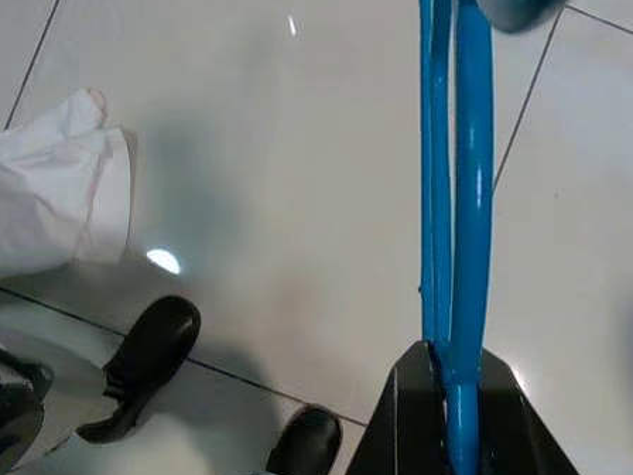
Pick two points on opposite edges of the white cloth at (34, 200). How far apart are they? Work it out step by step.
True span ≈ 17.2 cm
Edges: (24, 125), (43, 268)
Span in pixels = √((43 − 24)² + (268 − 125)²) = 144 px
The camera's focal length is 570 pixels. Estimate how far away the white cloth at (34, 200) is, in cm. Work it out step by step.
Distance from the camera = focal length × true span ÷ span in pixels = 570 × 17.2 ÷ 144 = 68.1 cm
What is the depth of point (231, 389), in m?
0.672
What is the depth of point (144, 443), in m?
0.654
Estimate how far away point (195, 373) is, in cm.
66.9
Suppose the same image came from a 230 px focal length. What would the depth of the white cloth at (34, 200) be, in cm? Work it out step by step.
Distance from the camera = focal length × true span ÷ span in pixels = 230 × 17.2 ÷ 144 = 27.5 cm
